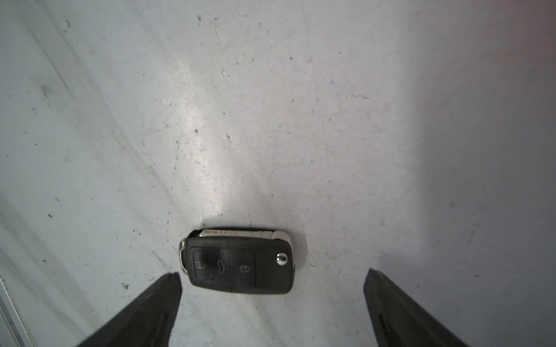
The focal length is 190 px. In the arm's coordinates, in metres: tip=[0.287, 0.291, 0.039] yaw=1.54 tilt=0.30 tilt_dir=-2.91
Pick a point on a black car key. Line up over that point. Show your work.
Black car key: pixel (236, 260)
Where the gripper would land: (272, 270)
Offset right in the picture ~ -0.020 m
Offset up in the picture ~ 0.004 m
Picture right, in the arm's axes = (cos(yaw), sin(yaw)) = (cos(1.54), sin(1.54)) = (0.031, 1.000)
Picture up, in the arm's axes = (-sin(yaw), cos(yaw)) = (-1.000, 0.031)
Move = offset right * picture right + offset up * picture up = -0.020 * (0.031, 1.000) + 0.004 * (-1.000, 0.031) = (-0.005, -0.020) m
Target = tip + move = (0.287, 0.291) + (-0.005, -0.020) = (0.282, 0.271) m
Distance to move = sqrt((-0.005)**2 + (-0.020)**2) = 0.021 m
Lined up before moving (within 0.02 m)? 0.021 >= 0.02, so no
